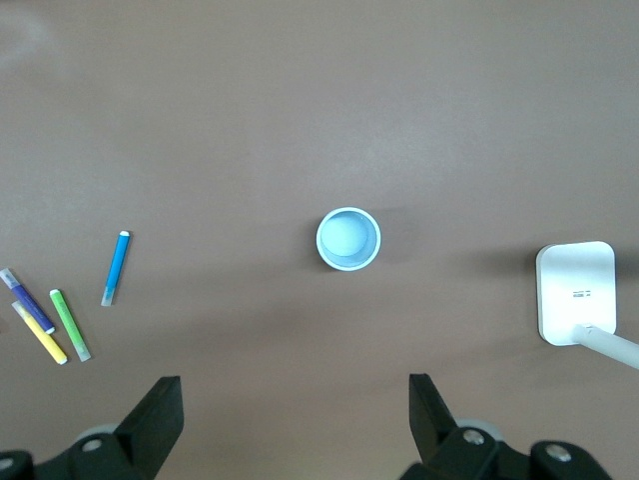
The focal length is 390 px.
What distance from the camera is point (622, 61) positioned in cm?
59.9

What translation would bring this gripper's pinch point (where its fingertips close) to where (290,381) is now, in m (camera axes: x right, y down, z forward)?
(-0.044, 0.181, 0.502)

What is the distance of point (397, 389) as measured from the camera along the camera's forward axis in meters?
0.662

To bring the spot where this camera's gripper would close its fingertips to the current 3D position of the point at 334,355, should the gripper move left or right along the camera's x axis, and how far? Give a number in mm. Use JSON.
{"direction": "right", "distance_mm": 33}

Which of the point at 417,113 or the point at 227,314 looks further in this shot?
the point at 227,314

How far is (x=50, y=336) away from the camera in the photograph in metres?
0.661

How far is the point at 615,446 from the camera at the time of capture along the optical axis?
66.2 centimetres

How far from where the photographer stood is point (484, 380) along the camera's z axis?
657 mm

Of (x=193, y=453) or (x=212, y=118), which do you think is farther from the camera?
(x=193, y=453)

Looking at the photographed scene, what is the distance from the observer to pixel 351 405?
2.189ft

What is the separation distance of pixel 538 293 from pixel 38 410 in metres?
0.891

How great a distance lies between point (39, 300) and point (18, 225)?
132 mm

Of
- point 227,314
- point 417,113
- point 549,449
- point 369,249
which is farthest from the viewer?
point 227,314

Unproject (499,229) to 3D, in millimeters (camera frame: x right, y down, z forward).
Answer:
(291, -20, 631)

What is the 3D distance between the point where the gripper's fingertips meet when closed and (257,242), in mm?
492

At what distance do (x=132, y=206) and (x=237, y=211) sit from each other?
6.97 inches

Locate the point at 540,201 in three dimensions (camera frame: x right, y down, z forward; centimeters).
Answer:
(35.6, -6.5, 62.4)

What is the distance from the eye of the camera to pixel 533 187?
622 millimetres

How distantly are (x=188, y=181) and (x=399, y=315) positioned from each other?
0.416m

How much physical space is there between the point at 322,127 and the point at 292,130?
0.165ft

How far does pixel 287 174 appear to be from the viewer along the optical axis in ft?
2.070

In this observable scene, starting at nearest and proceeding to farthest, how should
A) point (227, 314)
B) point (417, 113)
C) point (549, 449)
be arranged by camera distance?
point (549, 449), point (417, 113), point (227, 314)

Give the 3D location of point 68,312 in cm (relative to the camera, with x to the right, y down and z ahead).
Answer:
(-43.4, 12.1, 65.6)

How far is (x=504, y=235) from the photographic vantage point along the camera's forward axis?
63.1 cm

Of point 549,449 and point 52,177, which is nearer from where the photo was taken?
point 549,449

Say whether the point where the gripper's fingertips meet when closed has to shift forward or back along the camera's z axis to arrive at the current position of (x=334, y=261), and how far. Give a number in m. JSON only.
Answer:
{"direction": "forward", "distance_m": 0.402}

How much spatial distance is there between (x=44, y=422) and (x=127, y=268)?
325mm
